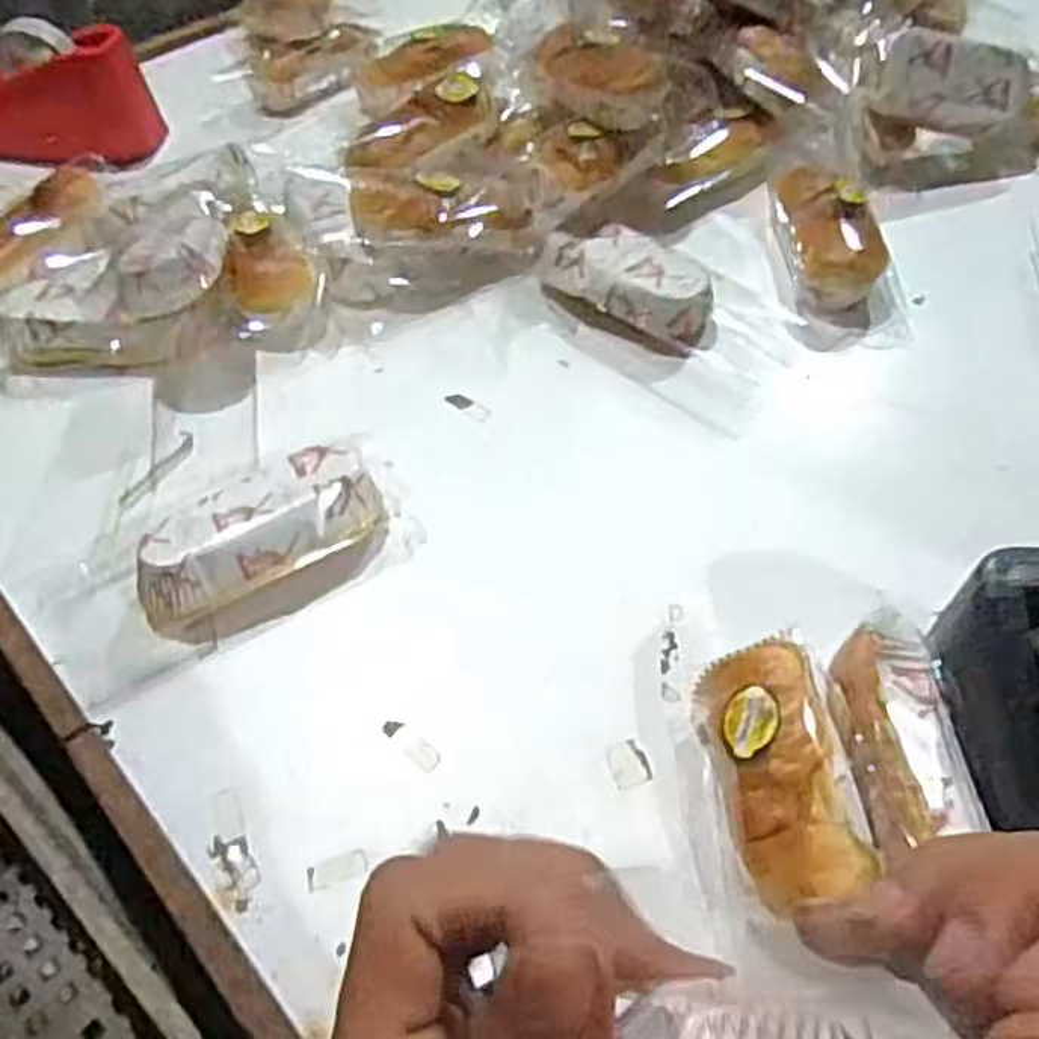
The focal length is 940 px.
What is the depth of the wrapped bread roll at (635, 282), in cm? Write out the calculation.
Edge pixels: (548, 242), (712, 325)
Actual size ~ 13.9 cm
Size in the image = sqrt((712 - 548)**2 + (325 - 242)**2) = 184 px
Depth = focal length * actual size / size in the image = 940 * 13.9 / 184 = 71.0 cm
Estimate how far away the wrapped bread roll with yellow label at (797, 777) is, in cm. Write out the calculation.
Edge pixels: (736, 650), (823, 899)
Actual size ~ 13.2 cm
Size in the image = sqrt((823 - 736)**2 + (899 - 650)**2) = 264 px
Depth = focal length * actual size / size in the image = 940 * 13.2 / 264 = 47.0 cm
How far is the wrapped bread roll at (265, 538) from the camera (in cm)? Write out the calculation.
Edge pixels: (139, 606), (382, 492)
Actual size ~ 16.3 cm
Size in the image = sqrt((382 - 139)**2 + (606 - 492)**2) = 268 px
Depth = focal length * actual size / size in the image = 940 * 16.3 / 268 = 57.2 cm
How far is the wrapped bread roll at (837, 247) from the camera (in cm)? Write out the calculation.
Edge pixels: (803, 164), (848, 347)
Actual size ~ 14.4 cm
Size in the image = sqrt((848 - 803)**2 + (347 - 164)**2) = 188 px
Depth = focal length * actual size / size in the image = 940 * 14.4 / 188 = 72.0 cm
